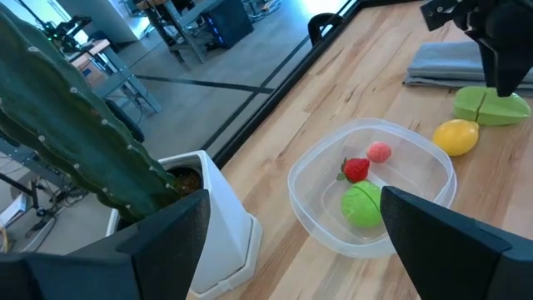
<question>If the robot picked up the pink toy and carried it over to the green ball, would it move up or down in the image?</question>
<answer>Down</answer>
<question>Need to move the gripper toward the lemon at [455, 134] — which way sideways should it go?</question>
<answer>Right</answer>
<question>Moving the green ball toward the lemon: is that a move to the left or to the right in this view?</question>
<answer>Right</answer>
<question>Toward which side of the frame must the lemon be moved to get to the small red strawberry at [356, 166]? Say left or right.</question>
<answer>Left</answer>
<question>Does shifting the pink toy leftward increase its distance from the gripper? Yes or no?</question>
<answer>No</answer>
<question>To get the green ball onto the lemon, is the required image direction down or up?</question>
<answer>Up</answer>
